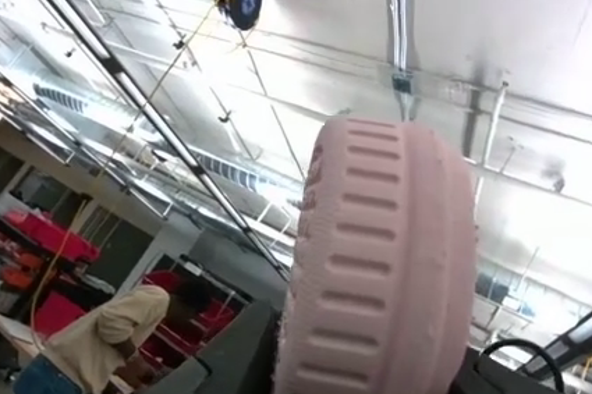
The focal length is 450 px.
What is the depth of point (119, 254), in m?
5.217
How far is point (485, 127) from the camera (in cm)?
280.8
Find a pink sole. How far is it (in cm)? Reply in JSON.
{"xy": [374, 330], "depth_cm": 6.5}
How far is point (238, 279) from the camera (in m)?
5.596
